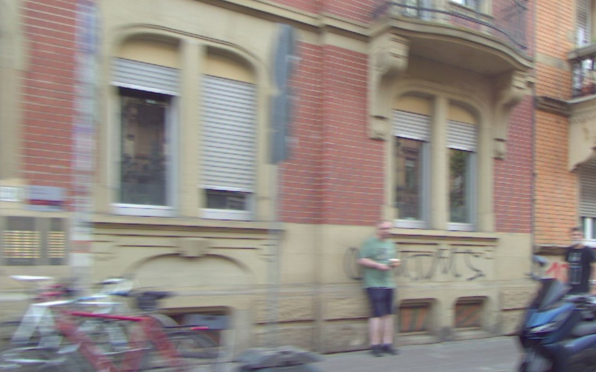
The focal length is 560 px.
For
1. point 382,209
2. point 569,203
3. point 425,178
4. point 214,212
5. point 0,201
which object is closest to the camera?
point 0,201

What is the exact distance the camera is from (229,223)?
23.0 ft

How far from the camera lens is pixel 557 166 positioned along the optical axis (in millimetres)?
10602

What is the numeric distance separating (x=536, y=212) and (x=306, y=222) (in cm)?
489

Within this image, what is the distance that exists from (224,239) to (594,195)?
8.48 metres

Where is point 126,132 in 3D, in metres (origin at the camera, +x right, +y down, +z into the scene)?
(-3.69, -1.08, 12.40)

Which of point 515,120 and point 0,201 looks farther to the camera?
point 515,120

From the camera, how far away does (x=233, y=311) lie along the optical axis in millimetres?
6939

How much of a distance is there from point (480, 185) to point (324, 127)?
3273 mm

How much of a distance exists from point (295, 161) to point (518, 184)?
4559 mm

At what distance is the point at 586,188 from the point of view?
37.4ft

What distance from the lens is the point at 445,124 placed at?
9.35 m

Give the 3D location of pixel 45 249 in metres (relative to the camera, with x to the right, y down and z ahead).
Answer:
(-2.68, 0.65, 6.00)

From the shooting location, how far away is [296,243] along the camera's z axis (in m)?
7.57

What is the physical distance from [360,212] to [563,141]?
518 centimetres

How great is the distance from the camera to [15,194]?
5.92 metres

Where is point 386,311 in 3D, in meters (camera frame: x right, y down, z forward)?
(1.29, 1.75, 7.94)

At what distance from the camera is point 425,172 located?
9032 mm

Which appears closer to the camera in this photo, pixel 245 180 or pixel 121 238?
pixel 121 238

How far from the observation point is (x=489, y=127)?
9.61 meters

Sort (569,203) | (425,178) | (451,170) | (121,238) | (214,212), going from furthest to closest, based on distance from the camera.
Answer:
(569,203), (451,170), (425,178), (214,212), (121,238)

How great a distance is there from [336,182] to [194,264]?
2296 mm

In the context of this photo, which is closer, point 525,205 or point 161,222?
point 161,222
